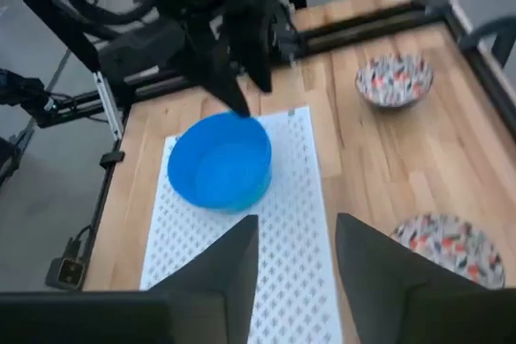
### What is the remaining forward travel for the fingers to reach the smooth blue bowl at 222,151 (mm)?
286 millimetres

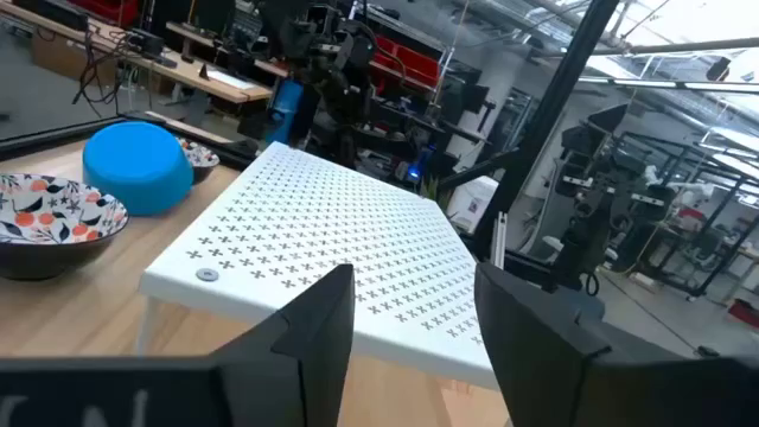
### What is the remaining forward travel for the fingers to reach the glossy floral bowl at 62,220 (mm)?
223 millimetres

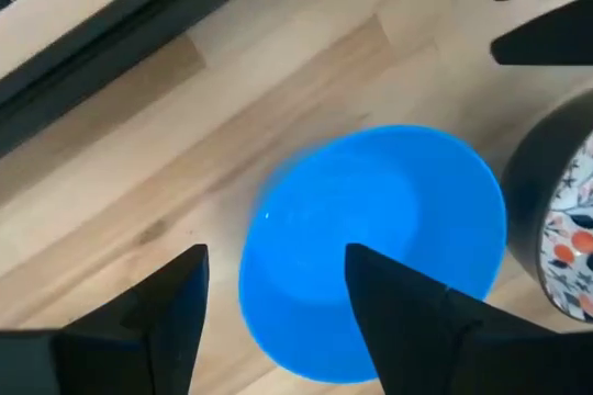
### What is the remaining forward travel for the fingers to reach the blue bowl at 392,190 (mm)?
77 millimetres

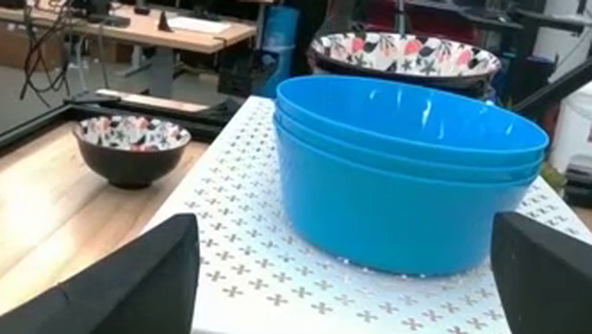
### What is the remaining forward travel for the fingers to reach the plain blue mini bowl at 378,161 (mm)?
99 millimetres

